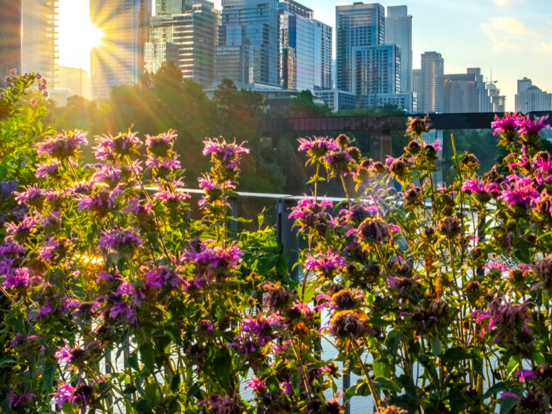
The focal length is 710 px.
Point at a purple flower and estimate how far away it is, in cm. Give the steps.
Position in the image: (62, 145)
Endpoints: (38, 152), (87, 138)
Apparent span = sqrt((87 - 38)^2 + (152 - 138)^2) = 51 px
Real span: about 5.9 cm
Depth = focal length * real span / apparent span = 710 * 5.9 / 51 = 82.1 cm
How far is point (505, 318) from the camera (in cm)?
77.4
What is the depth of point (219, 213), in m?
0.82
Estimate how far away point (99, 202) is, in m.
0.80
